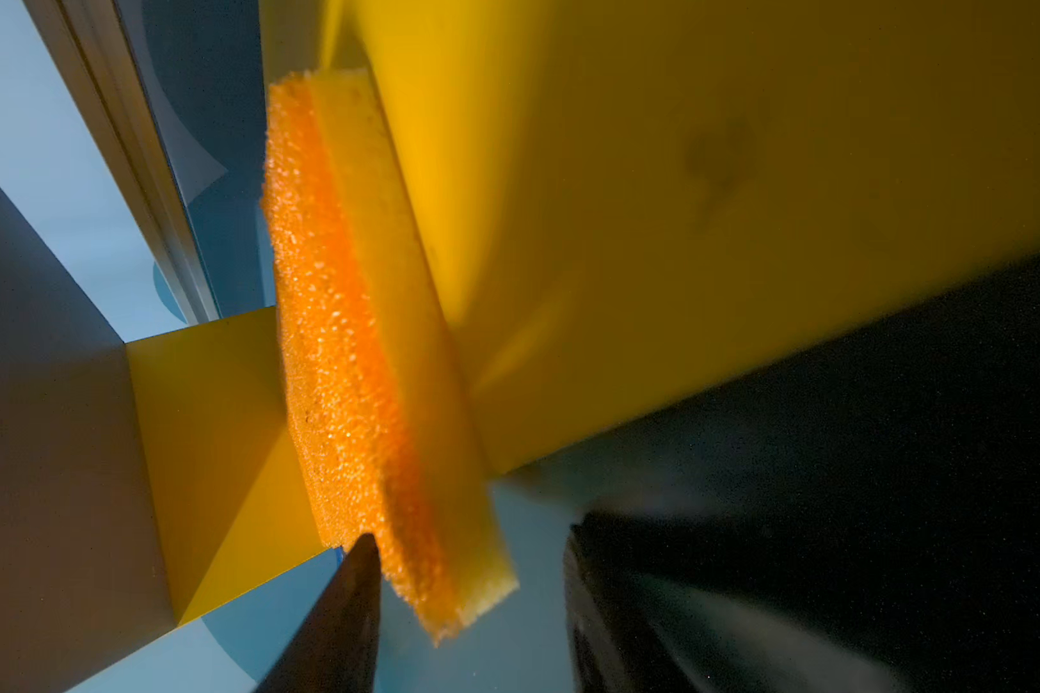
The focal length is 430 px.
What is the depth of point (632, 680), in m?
0.06
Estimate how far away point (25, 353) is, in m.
0.19
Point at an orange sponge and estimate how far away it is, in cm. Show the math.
Location: (380, 415)
Opposite edges: (283, 80), (443, 636)
Size in pixels = sqrt((443 - 283)^2 + (636 - 80)^2) = 579 px
True size: about 11.6 cm
Depth = focal length * true size / size in pixels = 430 * 11.6 / 579 = 8.6 cm
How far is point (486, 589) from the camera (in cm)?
9.4
